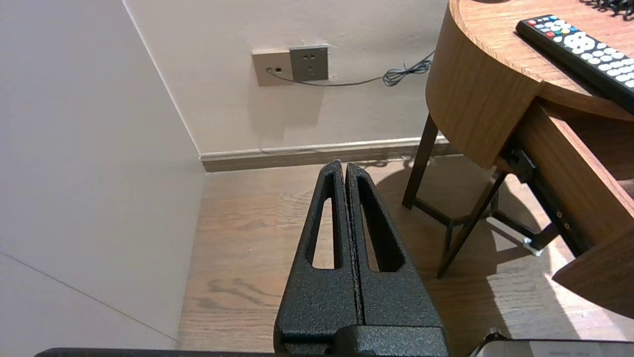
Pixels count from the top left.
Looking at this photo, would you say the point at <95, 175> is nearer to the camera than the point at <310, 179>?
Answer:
Yes.
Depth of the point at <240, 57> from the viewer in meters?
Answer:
0.710 m.
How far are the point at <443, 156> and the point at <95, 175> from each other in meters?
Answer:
0.915 m.
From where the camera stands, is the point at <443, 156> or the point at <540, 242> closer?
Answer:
The point at <540, 242>.
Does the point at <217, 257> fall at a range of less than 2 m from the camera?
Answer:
Yes.
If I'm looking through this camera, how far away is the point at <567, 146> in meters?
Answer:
0.340 m.
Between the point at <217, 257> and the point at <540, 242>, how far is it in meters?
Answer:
0.808 m.
